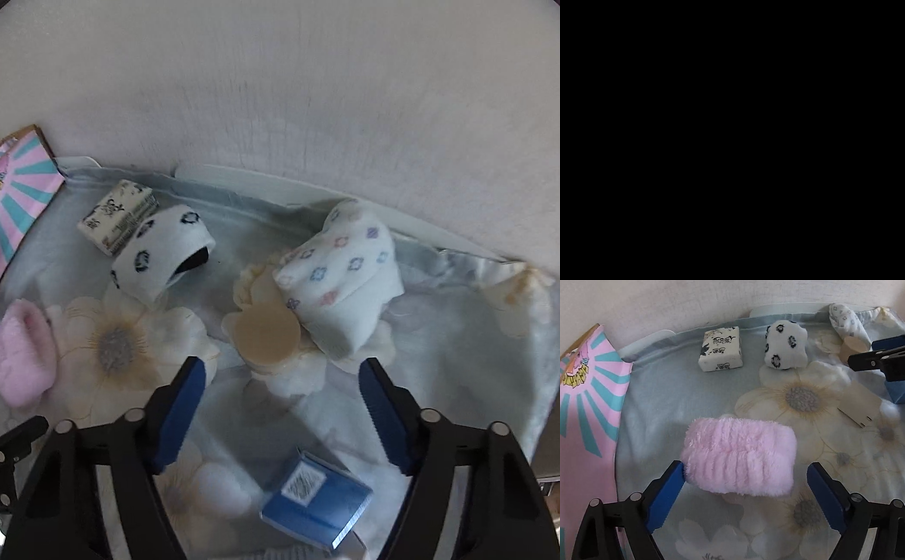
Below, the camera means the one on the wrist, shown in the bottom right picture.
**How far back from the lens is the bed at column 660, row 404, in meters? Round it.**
Around 0.19 m.

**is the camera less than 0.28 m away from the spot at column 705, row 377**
yes

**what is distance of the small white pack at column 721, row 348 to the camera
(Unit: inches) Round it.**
The camera is 7 in from the small white pack at column 721, row 348.

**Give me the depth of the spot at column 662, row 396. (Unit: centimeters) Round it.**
Approximately 20 cm.

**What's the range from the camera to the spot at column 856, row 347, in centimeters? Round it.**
Maybe 15 cm.

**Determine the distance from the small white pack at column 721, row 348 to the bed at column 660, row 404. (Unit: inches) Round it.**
Approximately 4 in.

